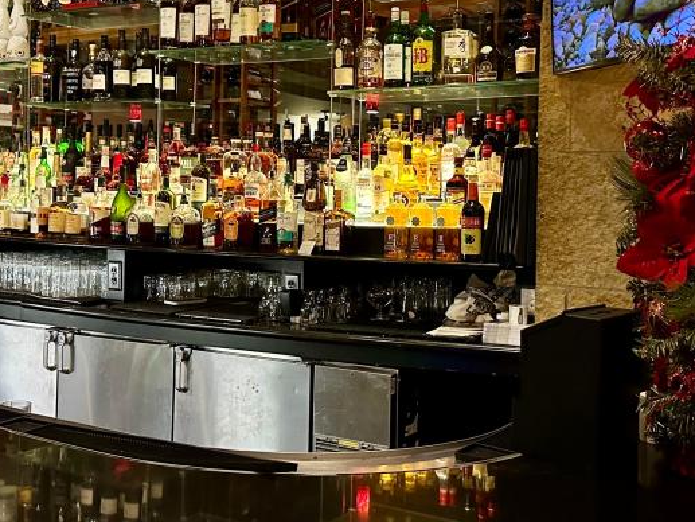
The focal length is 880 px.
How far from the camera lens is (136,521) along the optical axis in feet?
4.29

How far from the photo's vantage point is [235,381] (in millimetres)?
3376

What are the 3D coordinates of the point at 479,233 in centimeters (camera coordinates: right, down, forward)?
(48, -10, 320)

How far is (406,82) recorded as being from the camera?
143 inches

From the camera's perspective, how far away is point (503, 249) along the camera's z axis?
3159 millimetres

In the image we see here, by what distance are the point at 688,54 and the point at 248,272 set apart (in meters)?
2.89

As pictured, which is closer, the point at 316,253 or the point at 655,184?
the point at 655,184

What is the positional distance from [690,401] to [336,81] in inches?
106

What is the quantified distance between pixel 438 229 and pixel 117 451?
6.08 feet

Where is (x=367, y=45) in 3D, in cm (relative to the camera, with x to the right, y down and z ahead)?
(9, -94, 375)

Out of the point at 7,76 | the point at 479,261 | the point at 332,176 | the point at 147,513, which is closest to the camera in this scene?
the point at 147,513

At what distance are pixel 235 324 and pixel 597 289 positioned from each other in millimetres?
1339

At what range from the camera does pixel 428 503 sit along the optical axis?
1380 millimetres

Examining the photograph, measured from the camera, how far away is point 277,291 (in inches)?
143

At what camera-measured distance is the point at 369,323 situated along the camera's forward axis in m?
3.36

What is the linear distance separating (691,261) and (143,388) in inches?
108

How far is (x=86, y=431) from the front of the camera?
6.22ft

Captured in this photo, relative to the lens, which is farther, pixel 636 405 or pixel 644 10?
pixel 644 10

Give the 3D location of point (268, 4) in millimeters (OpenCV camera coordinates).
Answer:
(-371, -1198, 4022)

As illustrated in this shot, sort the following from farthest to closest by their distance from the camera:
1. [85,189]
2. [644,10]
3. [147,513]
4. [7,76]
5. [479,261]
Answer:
1. [7,76]
2. [85,189]
3. [479,261]
4. [644,10]
5. [147,513]

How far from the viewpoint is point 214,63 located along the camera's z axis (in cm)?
453

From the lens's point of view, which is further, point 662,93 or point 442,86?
point 442,86

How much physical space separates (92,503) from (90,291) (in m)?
2.94
